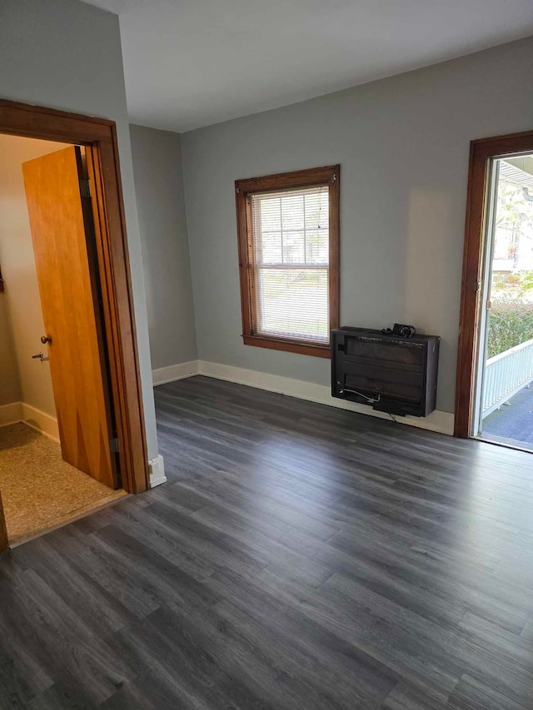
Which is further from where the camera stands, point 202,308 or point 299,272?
point 202,308

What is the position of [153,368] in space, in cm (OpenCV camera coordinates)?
(-124, 15, 520)

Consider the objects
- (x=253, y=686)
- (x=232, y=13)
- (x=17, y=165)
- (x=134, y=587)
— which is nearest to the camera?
(x=253, y=686)

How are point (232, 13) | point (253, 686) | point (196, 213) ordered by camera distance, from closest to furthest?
1. point (253, 686)
2. point (232, 13)
3. point (196, 213)

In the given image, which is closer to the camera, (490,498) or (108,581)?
(108,581)

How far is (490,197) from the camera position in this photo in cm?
327

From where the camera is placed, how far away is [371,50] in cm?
304

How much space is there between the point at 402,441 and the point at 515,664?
198cm

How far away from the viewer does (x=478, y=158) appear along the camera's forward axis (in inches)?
126

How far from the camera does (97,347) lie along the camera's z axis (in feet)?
9.22

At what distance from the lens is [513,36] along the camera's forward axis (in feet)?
9.40

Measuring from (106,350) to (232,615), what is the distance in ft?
5.38

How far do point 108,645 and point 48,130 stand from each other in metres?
2.29

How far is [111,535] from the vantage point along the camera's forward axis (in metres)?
2.51

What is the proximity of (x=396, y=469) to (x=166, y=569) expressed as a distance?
1.64m

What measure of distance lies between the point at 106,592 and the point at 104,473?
1048mm

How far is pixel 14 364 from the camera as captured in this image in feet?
13.6

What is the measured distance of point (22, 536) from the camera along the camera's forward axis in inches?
98.7

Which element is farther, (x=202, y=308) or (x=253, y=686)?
(x=202, y=308)

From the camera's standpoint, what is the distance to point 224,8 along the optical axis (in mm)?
2455

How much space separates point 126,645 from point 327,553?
0.98 m

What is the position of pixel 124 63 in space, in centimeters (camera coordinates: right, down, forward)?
(-95, -194, 315)

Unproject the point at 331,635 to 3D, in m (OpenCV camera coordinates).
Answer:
(0.25, 1.08, 1.82)
